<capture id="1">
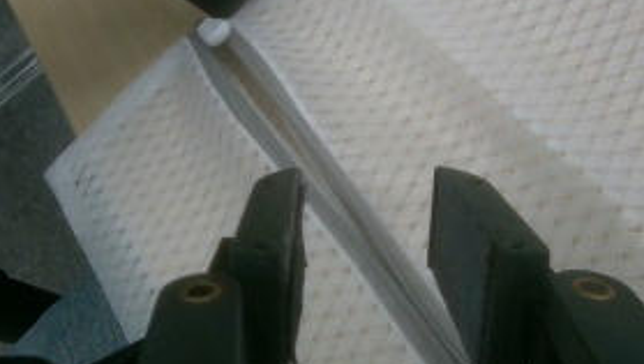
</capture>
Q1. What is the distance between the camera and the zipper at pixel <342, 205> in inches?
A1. 6.7

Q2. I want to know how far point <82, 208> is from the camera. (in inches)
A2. 7.7

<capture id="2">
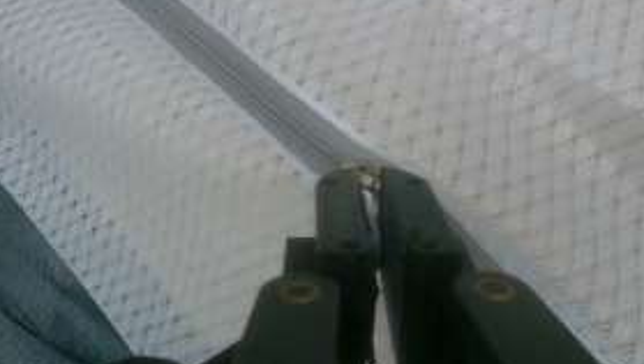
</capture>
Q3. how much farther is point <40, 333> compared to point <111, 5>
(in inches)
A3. 1.6

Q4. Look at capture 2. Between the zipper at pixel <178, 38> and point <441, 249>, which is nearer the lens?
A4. point <441, 249>

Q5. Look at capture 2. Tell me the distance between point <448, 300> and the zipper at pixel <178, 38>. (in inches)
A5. 6.0

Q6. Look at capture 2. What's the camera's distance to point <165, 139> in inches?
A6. 6.9

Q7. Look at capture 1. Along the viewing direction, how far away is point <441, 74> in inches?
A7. 6.8

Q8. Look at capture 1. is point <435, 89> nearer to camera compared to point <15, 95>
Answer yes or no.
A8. Yes

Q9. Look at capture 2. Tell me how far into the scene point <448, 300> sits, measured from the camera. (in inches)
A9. 2.8

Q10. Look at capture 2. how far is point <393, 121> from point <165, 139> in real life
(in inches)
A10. 3.1

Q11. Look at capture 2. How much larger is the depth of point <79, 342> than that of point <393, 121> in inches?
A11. 3.4

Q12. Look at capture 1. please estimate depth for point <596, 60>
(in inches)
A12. 6.3

